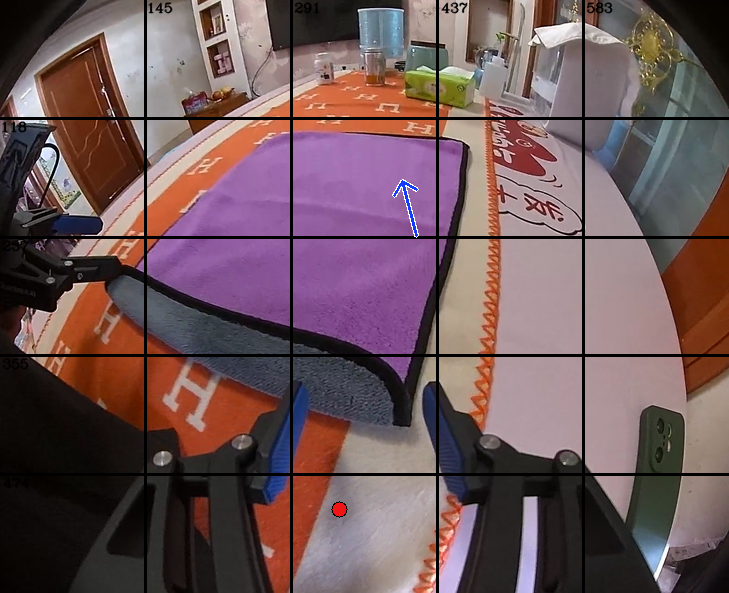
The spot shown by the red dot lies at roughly 11.6 cm from the camera.
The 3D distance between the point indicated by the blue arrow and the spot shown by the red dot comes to 28.0 cm.
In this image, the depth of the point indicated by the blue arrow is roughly 26.9 cm.
